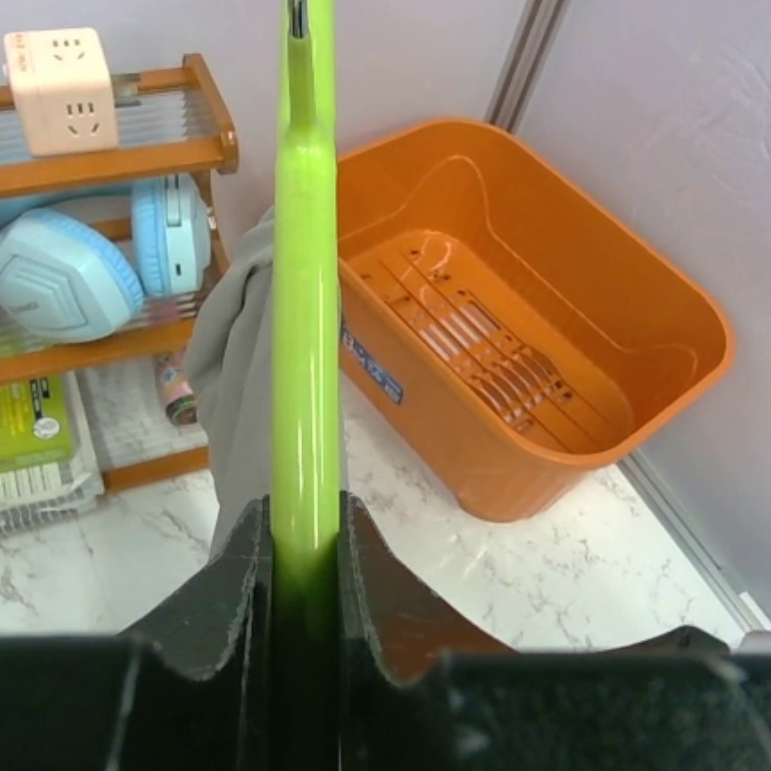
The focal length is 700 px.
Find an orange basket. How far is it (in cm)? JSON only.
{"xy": [527, 343], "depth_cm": 77.8}
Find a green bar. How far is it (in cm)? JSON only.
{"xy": [304, 290], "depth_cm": 12.2}
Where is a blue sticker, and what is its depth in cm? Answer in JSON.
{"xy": [388, 384], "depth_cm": 65.4}
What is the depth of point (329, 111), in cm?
13.1
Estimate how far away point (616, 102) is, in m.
0.664
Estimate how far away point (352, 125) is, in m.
0.719
